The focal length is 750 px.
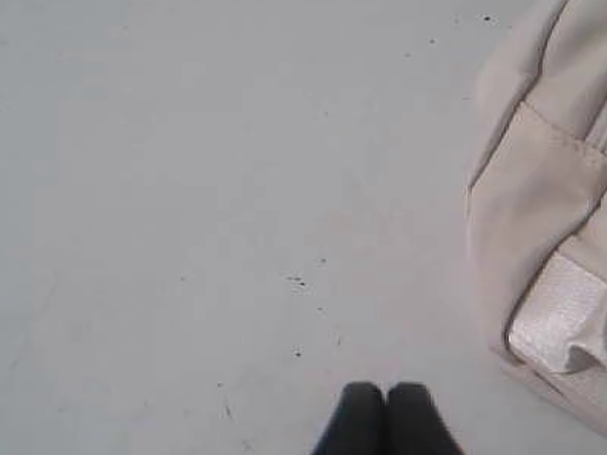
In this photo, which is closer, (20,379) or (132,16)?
(20,379)

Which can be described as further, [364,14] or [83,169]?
[364,14]

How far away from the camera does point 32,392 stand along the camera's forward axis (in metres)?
0.289

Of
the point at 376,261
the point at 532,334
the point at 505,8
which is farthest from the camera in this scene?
the point at 505,8

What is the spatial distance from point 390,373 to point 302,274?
0.204ft

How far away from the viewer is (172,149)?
1.285ft

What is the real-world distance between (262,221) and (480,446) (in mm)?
144

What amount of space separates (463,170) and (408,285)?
0.258 ft

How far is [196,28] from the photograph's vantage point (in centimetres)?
49.2

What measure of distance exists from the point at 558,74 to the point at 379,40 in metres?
0.214

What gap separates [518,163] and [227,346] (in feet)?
0.428

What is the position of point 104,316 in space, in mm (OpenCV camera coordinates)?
(-79, 36, 312)

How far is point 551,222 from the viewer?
0.848 feet

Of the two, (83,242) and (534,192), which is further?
(83,242)

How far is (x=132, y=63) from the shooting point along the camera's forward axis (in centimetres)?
46.1

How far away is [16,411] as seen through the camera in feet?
0.932

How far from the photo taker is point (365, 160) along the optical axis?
36.9 centimetres

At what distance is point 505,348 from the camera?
0.255 m

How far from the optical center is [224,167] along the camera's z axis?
1.235ft

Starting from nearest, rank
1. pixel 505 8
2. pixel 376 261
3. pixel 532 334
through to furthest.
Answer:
1. pixel 532 334
2. pixel 376 261
3. pixel 505 8

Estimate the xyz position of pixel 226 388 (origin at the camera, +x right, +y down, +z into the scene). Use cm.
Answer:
(-2.8, 5.9, 27.9)

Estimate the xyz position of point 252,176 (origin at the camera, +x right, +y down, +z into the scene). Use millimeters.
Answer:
(-24, -24, 368)

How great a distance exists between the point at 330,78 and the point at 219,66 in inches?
2.65
